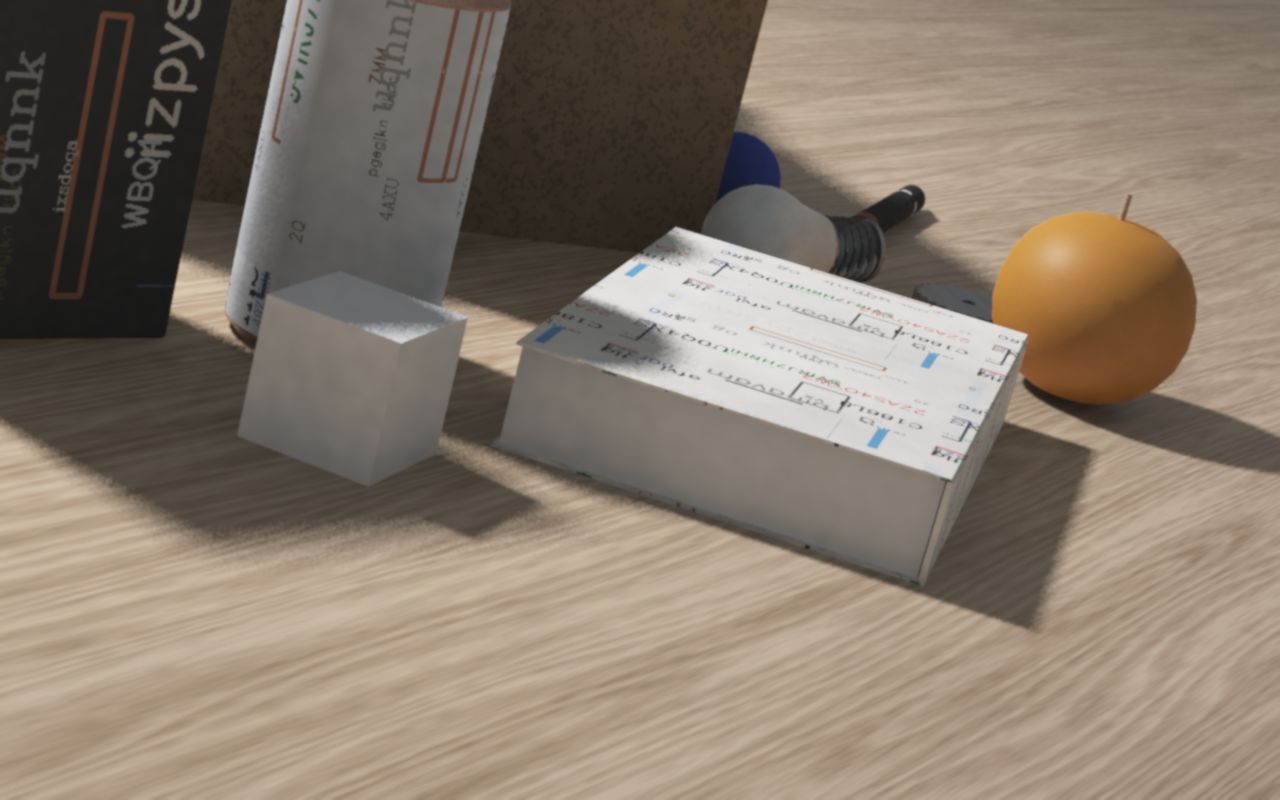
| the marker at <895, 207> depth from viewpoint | 116.1 cm |
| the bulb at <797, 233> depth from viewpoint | 96.9 cm |
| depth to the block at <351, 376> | 69.7 cm |
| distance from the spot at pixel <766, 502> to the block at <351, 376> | 12.8 cm |
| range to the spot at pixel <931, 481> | 72.9 cm |
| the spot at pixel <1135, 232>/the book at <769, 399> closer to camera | the book at <769, 399> |
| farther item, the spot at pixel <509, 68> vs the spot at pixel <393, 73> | the spot at pixel <509, 68> |
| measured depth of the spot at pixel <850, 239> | 99.8 cm |
